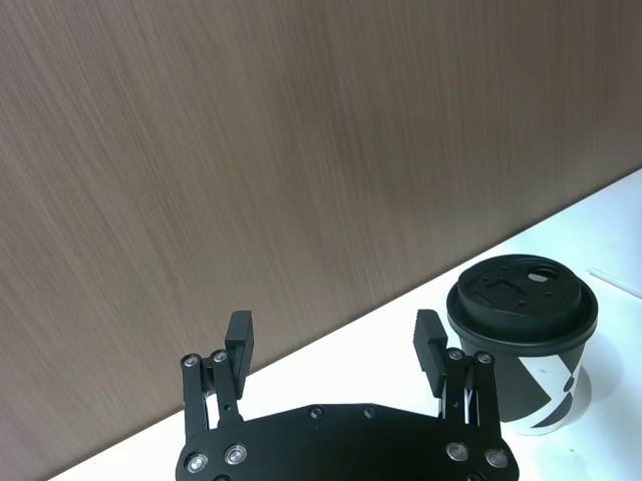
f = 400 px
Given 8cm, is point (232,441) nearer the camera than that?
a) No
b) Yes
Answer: a) No
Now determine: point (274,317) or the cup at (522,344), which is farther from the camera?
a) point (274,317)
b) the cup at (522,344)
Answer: a) point (274,317)
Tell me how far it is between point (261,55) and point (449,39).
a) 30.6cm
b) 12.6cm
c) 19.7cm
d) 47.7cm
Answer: c) 19.7cm
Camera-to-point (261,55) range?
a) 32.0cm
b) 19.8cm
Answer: a) 32.0cm
